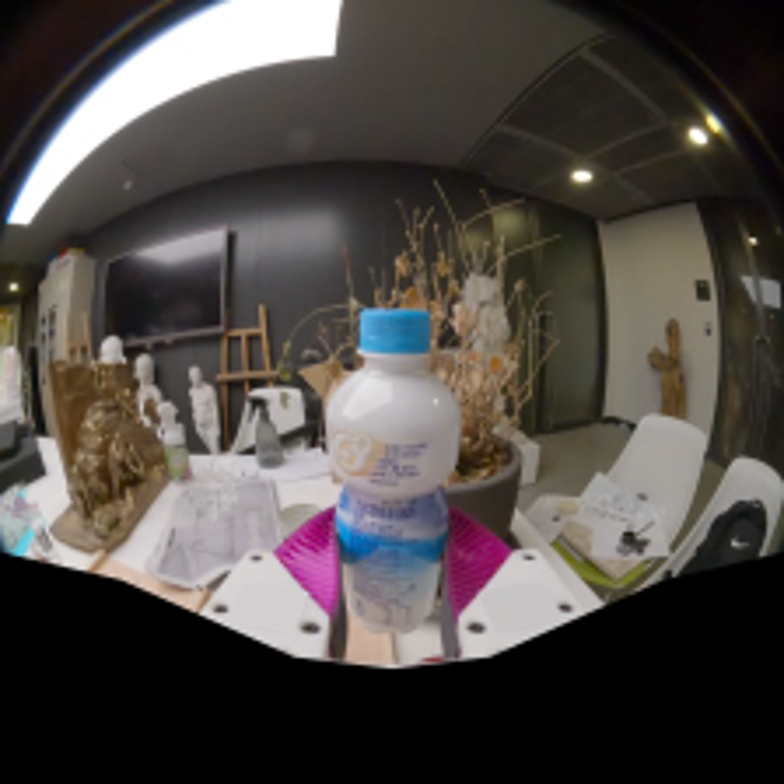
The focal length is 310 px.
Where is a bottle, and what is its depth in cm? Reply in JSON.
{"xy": [393, 428], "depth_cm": 9.4}
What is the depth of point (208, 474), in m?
0.699
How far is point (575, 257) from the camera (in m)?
2.836
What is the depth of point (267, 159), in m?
1.846
